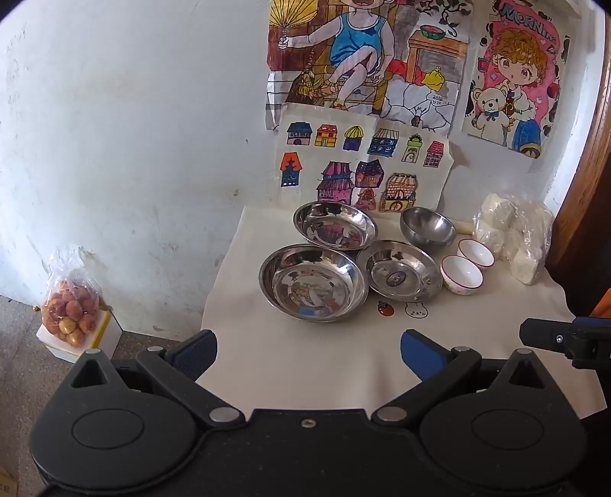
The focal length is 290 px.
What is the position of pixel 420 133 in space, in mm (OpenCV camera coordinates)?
(228, -264, 504)

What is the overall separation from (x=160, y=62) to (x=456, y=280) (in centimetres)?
72.7

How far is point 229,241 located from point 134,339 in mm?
719

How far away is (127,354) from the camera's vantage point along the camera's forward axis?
95.9cm

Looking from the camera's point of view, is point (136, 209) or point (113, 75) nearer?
point (113, 75)

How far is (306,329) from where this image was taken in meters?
0.396

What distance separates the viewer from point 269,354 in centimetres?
36.1

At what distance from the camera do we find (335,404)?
315mm

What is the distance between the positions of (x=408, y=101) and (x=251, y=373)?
54.0cm

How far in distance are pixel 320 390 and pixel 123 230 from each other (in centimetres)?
68.5

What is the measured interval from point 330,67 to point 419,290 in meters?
0.434

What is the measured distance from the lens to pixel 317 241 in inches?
20.67

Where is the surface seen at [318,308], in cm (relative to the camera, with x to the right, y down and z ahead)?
(1.5, 6.6, 41.7)

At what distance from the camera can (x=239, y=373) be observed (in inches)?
13.22

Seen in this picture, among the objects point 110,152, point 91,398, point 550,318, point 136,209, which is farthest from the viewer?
point 136,209

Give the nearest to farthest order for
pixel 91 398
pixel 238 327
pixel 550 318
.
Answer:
pixel 91 398
pixel 238 327
pixel 550 318

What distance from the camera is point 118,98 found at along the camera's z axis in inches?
17.36

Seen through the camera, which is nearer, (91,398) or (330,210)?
(91,398)

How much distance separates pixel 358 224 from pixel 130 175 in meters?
0.551

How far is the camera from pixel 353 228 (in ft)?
1.863

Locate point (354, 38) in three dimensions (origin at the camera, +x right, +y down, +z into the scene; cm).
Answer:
(8.2, -40.2, 38.6)

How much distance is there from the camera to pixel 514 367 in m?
0.067

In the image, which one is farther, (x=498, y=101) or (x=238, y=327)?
(x=498, y=101)
